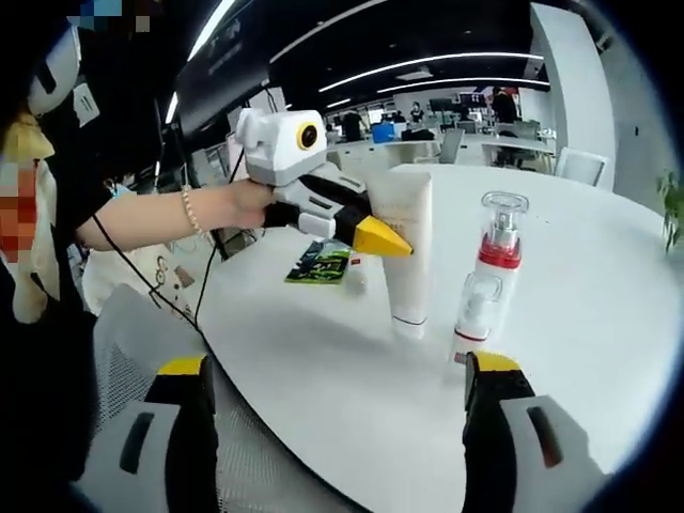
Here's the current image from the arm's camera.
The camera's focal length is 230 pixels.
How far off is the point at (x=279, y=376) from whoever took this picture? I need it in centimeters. around 24.2 centimeters
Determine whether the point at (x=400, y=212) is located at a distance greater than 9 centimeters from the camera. yep
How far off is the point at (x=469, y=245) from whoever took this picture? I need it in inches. around 14.7 inches
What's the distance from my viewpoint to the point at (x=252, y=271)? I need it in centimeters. around 48.5 centimeters
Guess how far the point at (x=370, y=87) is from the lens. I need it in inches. around 176.0 inches
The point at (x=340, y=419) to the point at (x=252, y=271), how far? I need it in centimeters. around 38.3 centimeters
